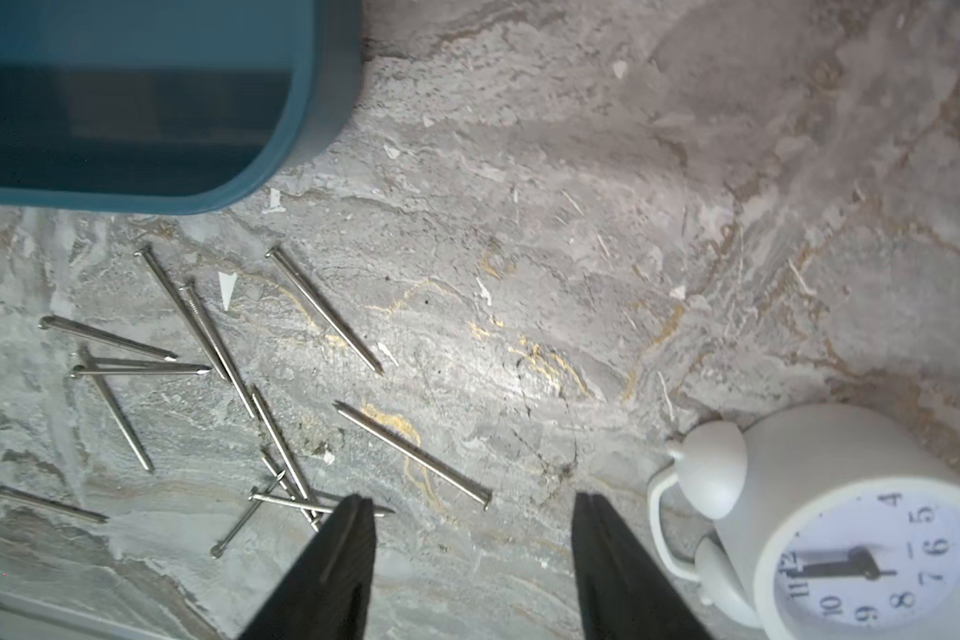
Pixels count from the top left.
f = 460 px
(1) lateral delta fingertips to the shallow teal-blue plastic storage box at pixel 107,16
Solution: Left: 0.16 m.
(2) how far do the fingers have to go forward to get to the shallow teal-blue plastic storage box at pixel 107,16
Solution: 0.16 m.
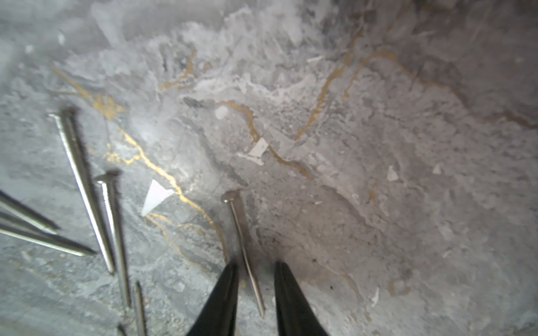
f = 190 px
(3) lateral delta fingertips to the nail at pixel 62,118
Solution: Left: 0.08 m.
(4) how far do the fingers have to go forward to get to the nail at pixel 62,118
Solution: 0.01 m.
